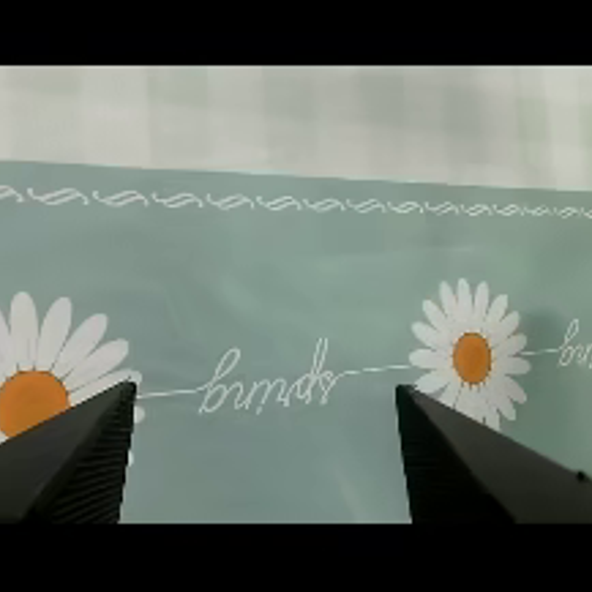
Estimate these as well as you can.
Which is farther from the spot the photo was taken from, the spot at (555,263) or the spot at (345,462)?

I'd go with the spot at (555,263).

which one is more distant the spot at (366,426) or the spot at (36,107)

Farther: the spot at (366,426)

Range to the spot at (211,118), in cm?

It's about 41.1 cm away.

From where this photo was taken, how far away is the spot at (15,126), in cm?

Its depth is about 35.2 cm.

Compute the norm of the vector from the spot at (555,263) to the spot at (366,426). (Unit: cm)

Looks like 23.2 cm.

